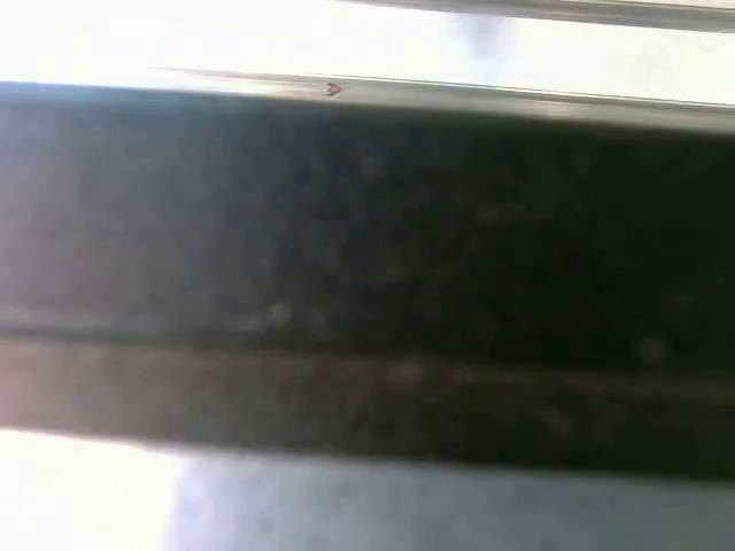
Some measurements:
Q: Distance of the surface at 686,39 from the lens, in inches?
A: About 7.5 inches
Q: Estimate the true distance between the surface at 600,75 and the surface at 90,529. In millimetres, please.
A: About 265 millimetres
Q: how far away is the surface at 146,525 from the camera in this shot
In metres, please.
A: About 0.160 metres
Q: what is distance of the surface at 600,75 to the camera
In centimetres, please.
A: About 19.0 centimetres
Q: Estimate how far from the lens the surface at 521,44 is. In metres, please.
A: About 0.192 metres
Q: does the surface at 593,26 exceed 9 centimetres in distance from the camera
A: Yes
